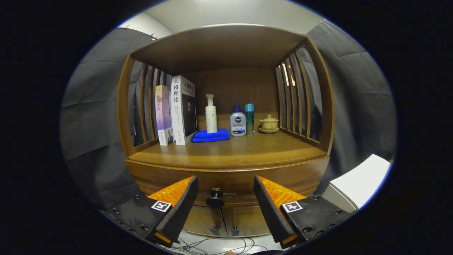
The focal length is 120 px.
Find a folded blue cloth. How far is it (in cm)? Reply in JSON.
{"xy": [211, 135], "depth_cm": 40.2}
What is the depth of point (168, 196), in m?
0.087
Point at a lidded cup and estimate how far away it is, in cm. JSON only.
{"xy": [269, 123], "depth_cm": 44.0}
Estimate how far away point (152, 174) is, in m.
0.218
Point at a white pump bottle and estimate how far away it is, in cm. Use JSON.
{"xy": [211, 115], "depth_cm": 45.4}
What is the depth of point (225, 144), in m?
0.359
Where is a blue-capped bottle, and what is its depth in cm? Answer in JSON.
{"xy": [237, 122], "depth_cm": 43.9}
